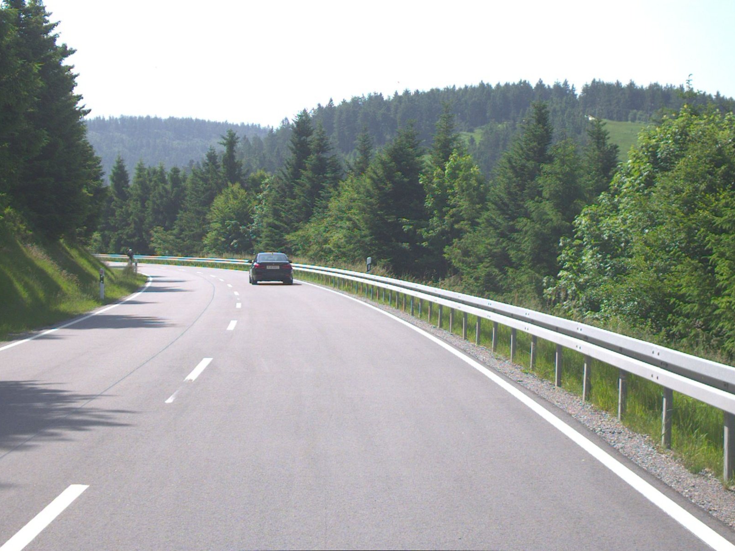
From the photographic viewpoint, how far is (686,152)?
4302cm

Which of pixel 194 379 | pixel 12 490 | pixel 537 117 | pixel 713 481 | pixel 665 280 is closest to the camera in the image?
pixel 12 490

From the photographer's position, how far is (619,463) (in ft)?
37.9

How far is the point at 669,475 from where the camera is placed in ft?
36.5

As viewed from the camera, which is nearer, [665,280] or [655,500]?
[655,500]

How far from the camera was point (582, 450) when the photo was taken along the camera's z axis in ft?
40.1

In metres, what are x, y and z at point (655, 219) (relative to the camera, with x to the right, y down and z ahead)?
(7.37, -1.43, 40.22)

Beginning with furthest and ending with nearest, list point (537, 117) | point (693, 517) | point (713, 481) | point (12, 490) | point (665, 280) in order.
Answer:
point (537, 117) → point (665, 280) → point (713, 481) → point (12, 490) → point (693, 517)

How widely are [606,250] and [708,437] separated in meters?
34.4

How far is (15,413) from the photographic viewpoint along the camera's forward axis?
50.0 feet

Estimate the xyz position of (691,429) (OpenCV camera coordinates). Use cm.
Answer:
(269, 127, 1308)

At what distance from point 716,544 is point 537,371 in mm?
11915

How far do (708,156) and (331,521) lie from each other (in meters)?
31.7

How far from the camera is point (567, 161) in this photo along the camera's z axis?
2648 inches

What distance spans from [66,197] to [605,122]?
24.2 metres

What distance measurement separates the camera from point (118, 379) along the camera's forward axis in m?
18.7

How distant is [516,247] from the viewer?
216 feet

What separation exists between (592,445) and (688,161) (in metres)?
28.1

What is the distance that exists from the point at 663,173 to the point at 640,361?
30.1 m

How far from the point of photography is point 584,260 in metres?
44.9

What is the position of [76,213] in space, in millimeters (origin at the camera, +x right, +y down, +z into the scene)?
(-12965, -2744, 69937)

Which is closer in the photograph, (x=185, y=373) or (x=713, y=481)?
(x=713, y=481)

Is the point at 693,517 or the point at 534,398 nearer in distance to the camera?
the point at 693,517
